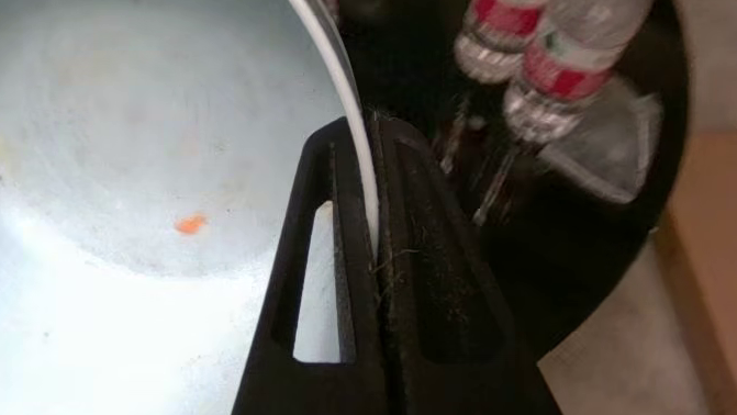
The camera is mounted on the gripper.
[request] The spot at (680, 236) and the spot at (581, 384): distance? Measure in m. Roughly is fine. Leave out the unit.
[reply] 0.26
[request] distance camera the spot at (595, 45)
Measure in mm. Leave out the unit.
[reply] 516
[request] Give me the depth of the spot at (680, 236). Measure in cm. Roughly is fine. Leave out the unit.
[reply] 103
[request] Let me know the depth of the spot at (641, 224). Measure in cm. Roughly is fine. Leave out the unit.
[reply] 59
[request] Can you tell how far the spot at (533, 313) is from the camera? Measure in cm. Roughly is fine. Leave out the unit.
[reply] 53
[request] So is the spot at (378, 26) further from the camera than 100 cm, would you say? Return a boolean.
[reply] False
